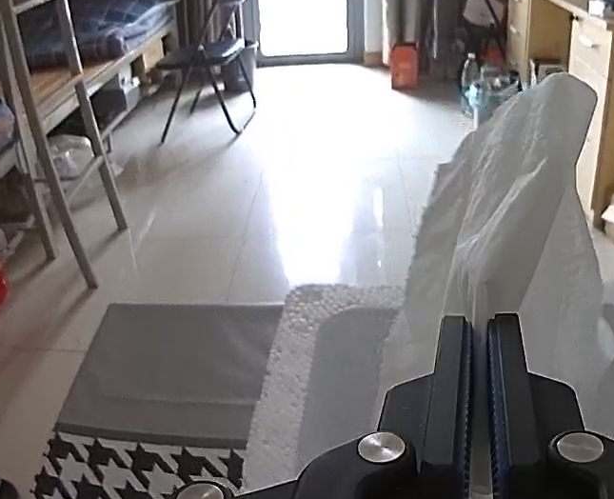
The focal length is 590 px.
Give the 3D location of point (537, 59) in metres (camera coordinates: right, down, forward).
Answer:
(1.006, -0.849, 2.369)

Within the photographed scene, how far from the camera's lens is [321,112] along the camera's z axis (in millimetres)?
3034

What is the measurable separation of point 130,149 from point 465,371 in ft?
9.587

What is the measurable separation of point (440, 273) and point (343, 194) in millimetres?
2170

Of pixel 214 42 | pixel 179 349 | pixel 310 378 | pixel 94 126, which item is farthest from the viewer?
pixel 214 42

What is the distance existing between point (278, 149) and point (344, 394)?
8.187 ft

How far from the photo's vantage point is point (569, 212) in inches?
5.00

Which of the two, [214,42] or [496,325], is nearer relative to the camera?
[496,325]

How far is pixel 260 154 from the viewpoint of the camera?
2.648 meters

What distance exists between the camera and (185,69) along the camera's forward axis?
2.895 meters

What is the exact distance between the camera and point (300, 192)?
7.593ft

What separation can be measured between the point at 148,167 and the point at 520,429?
268.6 cm

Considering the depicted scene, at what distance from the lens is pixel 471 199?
5.51 inches

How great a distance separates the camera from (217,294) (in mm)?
1814

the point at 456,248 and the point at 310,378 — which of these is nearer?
the point at 456,248

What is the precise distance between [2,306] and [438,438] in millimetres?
2031

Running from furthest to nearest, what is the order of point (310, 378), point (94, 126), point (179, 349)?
point (94, 126) > point (179, 349) > point (310, 378)

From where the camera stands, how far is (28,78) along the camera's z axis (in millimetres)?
1512

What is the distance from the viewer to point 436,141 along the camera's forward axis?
2.627m

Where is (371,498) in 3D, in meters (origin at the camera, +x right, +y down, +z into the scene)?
(0.007, 0.034, 0.075)

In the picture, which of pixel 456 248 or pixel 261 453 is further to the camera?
pixel 261 453

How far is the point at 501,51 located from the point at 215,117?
1566mm

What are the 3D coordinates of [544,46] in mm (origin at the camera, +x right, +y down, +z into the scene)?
(1027, -904, 2333)
